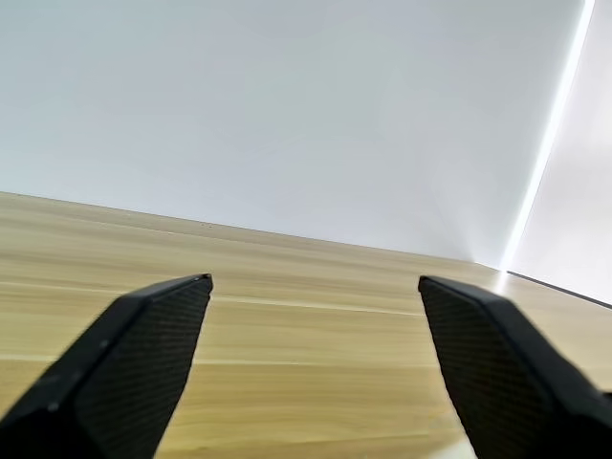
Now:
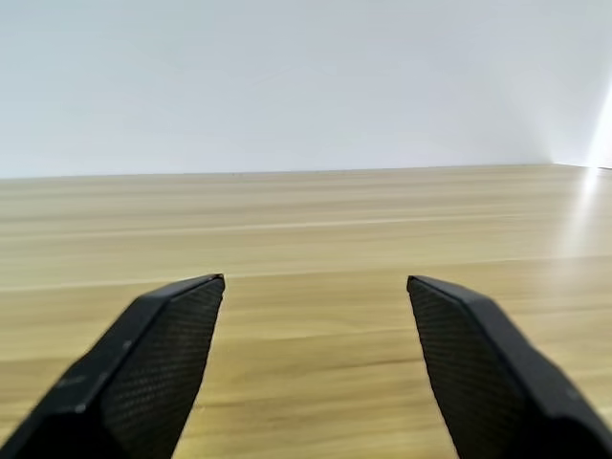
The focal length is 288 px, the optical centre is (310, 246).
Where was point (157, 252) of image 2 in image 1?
hidden
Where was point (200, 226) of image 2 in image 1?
hidden
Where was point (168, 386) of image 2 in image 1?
on the gripper
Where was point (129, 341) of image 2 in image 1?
on the gripper
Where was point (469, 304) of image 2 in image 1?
on the gripper
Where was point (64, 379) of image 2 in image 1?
on the gripper
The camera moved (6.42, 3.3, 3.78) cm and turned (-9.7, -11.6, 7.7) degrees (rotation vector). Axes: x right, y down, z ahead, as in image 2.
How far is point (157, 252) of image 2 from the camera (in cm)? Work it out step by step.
Same point in image 1: hidden, so can't triangulate
Estimated depth ≈ 28.1 cm
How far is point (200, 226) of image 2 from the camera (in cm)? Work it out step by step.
Same point in image 1: hidden, so can't triangulate
Estimated depth ≈ 33.2 cm
